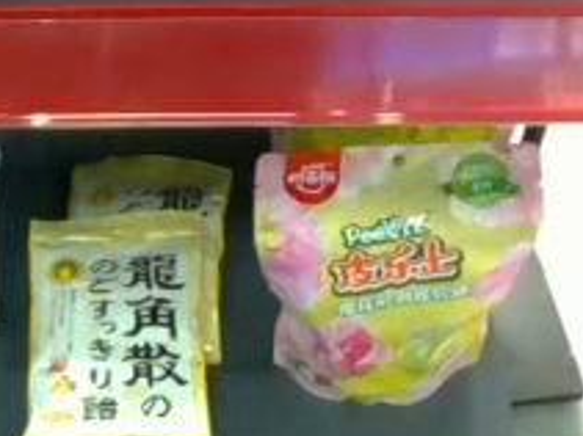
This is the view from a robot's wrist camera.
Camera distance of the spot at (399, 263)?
604 millimeters.
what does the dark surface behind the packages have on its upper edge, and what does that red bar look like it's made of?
a smooth, shiny material, maybe plastic or painted metal
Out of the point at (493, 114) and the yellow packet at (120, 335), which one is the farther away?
The yellow packet at (120, 335).
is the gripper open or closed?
can't tell, no gripper is in view
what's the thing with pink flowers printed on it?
it's a shiny packaged pouch, probably some kind of sweets or snack.
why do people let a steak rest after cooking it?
resting helps the meat hold on to its juices when you cut it.
